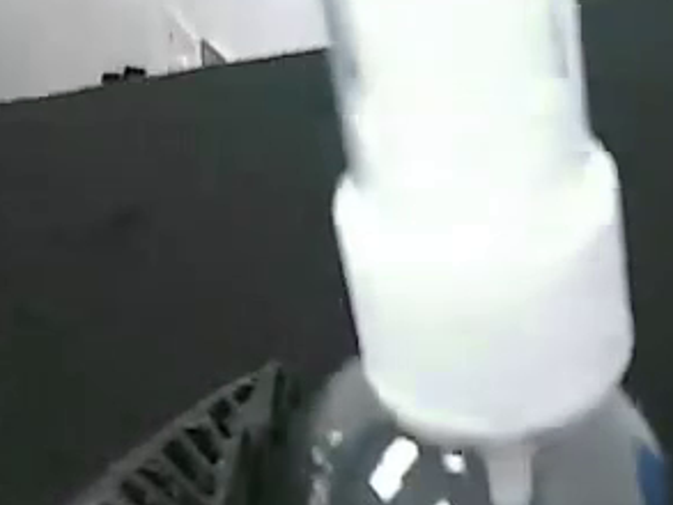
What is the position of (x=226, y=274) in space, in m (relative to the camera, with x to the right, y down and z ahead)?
(-0.030, 0.006, 0.285)

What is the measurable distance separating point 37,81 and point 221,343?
130.4 centimetres

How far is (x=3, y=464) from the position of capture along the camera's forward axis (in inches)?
9.11

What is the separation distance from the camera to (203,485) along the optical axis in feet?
0.343

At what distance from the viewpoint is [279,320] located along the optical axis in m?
0.270

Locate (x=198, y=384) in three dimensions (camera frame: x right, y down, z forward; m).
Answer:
(-0.033, 0.031, 0.252)

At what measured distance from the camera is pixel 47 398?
0.812ft

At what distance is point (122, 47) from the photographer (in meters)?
1.480

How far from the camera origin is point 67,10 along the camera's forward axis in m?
1.429

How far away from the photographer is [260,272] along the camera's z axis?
28.6 cm

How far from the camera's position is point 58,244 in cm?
29.4

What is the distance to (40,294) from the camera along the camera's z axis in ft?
0.909

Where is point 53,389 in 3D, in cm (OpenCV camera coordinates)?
(-6.6, 3.2, 25.0)
